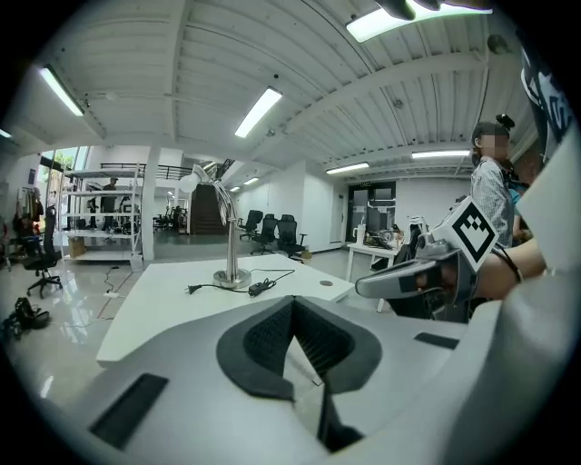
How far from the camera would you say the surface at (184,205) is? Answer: Roughly 6.05 metres.
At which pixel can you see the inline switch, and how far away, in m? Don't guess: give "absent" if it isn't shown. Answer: (260,288), 0.42 metres
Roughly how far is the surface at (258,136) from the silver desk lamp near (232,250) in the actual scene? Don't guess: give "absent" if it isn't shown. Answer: approx 3.14 metres
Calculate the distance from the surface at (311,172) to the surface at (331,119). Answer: Estimated: 1.84 metres.
